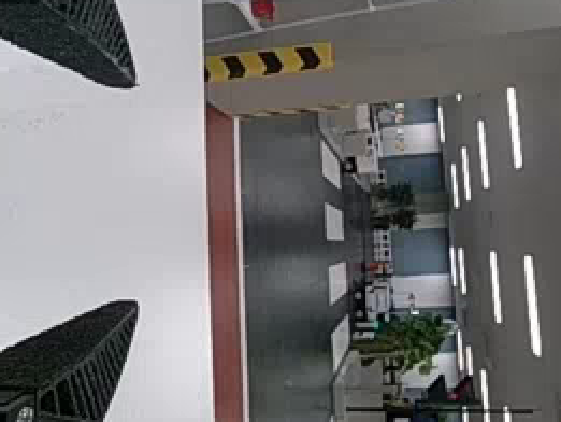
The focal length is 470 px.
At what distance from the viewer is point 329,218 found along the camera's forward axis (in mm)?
7152

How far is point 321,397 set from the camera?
5.511 metres

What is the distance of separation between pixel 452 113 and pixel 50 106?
989.6cm

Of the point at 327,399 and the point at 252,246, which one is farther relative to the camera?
the point at 327,399

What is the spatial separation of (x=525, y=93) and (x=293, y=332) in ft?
13.076

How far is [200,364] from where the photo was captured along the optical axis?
0.617 metres

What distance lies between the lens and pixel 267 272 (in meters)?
3.806

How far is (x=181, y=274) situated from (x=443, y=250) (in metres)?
9.579

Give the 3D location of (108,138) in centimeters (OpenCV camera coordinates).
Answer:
(-16.2, -6.9, 45.1)

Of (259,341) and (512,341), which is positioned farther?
(512,341)

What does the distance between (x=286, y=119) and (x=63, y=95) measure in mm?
4508

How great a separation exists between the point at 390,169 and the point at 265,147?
20.832ft

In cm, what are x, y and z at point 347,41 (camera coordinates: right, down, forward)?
(31.5, -79.7, 215.0)

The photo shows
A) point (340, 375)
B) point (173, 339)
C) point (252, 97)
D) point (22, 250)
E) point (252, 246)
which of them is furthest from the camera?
point (340, 375)

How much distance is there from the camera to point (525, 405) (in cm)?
657.7

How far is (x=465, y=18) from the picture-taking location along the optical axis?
2007 mm

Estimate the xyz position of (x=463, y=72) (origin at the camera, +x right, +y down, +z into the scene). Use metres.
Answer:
(0.967, -0.735, 2.372)

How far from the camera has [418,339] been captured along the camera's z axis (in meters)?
8.725

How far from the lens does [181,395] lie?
0.562m

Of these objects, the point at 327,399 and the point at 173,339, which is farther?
the point at 327,399

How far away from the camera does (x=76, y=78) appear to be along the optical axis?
41.1 centimetres

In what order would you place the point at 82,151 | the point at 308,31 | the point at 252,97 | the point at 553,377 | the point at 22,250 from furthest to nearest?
1. the point at 553,377
2. the point at 252,97
3. the point at 308,31
4. the point at 82,151
5. the point at 22,250

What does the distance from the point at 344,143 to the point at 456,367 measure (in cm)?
528.3
